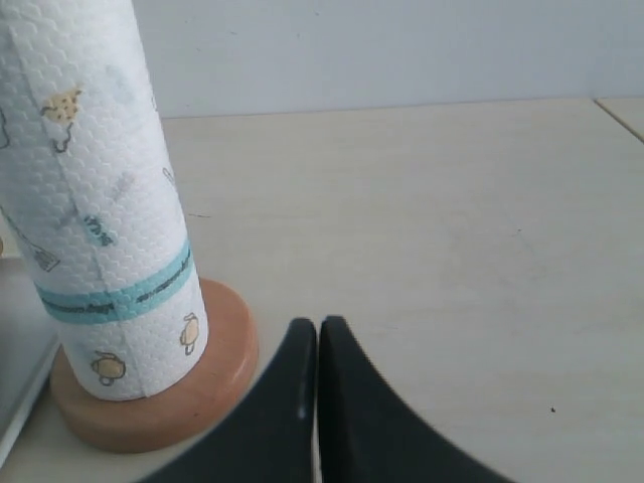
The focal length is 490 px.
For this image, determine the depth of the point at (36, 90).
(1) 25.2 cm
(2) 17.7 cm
2
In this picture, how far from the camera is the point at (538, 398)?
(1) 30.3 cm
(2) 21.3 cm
1
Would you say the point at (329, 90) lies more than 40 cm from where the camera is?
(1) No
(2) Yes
2
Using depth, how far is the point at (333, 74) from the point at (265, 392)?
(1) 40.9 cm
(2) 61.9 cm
2
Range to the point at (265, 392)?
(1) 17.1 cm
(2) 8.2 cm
2
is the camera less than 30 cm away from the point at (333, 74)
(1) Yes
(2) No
2
